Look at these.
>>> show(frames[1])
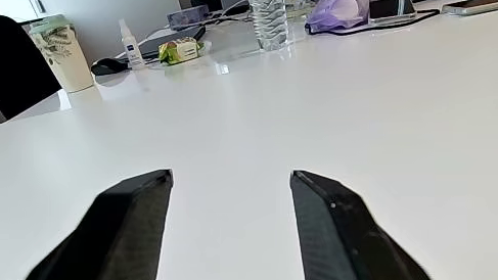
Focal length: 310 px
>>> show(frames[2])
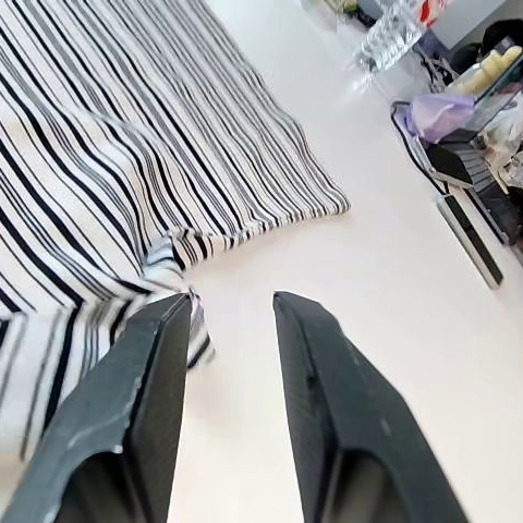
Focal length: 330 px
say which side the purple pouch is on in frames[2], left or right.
right
